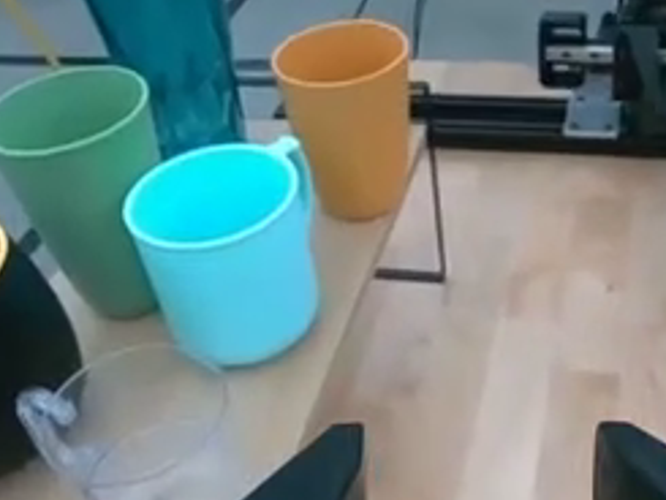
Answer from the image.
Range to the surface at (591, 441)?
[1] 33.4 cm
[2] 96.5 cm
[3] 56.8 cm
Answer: 3
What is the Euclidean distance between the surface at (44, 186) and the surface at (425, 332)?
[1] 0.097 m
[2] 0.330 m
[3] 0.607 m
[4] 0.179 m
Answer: 2
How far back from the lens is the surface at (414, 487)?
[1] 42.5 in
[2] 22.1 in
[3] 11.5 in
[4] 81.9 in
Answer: 2
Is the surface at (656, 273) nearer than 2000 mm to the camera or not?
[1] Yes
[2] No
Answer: 1
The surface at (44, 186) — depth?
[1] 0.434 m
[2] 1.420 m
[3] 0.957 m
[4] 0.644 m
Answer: 1
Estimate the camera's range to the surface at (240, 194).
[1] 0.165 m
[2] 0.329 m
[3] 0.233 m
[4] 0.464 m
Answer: 4
